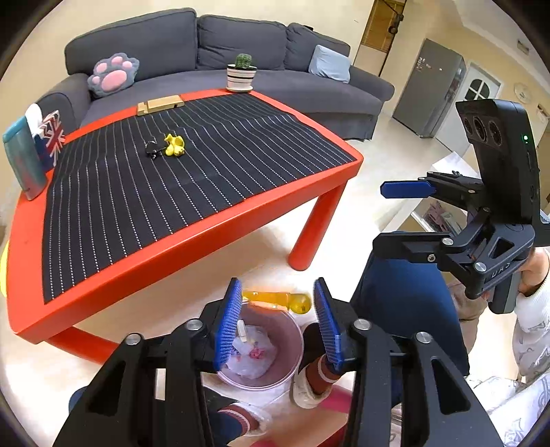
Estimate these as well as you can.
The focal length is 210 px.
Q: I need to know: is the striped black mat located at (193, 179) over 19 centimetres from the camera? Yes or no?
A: Yes.
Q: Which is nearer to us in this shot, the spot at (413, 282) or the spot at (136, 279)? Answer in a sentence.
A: The spot at (136, 279) sits closer.
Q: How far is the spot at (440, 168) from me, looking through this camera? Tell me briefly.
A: 63.6 centimetres from the camera.
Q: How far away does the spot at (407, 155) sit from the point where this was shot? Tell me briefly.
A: Depth: 179.2 centimetres.
